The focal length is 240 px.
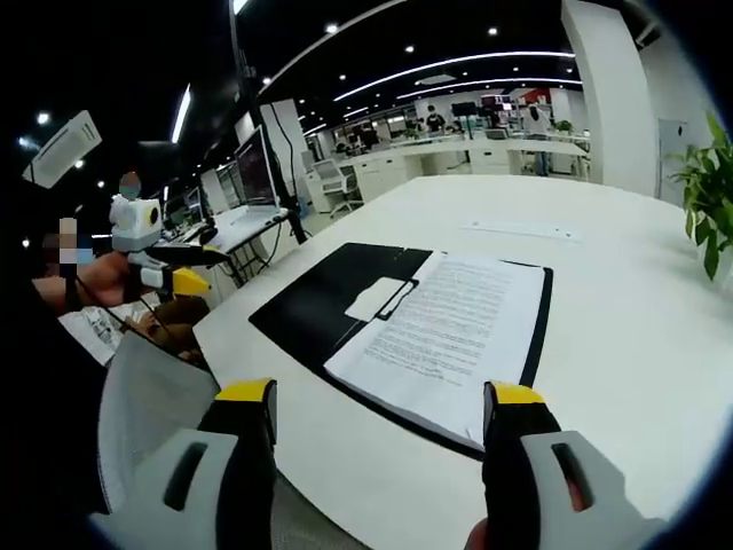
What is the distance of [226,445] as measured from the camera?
0.238 feet

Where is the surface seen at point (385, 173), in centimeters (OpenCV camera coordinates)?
(11.7, -125.1, 264.0)

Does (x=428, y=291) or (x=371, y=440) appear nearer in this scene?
(x=371, y=440)

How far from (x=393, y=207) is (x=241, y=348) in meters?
0.633

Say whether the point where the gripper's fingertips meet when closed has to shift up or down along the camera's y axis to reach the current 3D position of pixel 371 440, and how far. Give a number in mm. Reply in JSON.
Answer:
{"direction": "down", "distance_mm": 96}

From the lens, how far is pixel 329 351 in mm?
323

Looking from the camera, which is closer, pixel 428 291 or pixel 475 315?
pixel 475 315

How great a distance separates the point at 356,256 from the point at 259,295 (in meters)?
0.248

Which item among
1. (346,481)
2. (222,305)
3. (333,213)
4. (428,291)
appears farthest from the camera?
(333,213)

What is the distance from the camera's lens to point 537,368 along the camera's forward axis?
211 mm

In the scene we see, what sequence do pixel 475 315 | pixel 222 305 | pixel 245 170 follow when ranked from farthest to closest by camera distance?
pixel 245 170 > pixel 222 305 > pixel 475 315

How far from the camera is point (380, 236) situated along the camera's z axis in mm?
613

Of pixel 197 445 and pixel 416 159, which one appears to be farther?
pixel 416 159

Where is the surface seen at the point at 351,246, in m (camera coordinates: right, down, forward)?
(-0.061, -0.085, 0.607)

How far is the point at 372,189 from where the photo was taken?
2.853 metres

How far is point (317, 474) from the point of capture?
177mm

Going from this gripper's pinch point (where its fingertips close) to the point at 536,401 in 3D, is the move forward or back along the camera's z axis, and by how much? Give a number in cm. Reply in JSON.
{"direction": "back", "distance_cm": 2.5}

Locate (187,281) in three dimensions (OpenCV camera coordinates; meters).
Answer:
(-0.203, 0.001, 0.204)

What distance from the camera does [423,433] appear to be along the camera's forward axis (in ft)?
0.645

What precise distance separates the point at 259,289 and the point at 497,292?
51.5 centimetres

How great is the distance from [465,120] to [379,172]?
12.145 ft

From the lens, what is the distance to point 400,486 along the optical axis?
6.11 inches

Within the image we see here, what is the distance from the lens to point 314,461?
19.1 cm

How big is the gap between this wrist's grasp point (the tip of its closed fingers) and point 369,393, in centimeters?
12.9

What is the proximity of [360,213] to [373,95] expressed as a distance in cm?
561.0

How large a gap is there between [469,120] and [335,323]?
6023mm

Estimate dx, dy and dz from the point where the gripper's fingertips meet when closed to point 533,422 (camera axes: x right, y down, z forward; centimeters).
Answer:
(7.3, 0.8, -4.1)
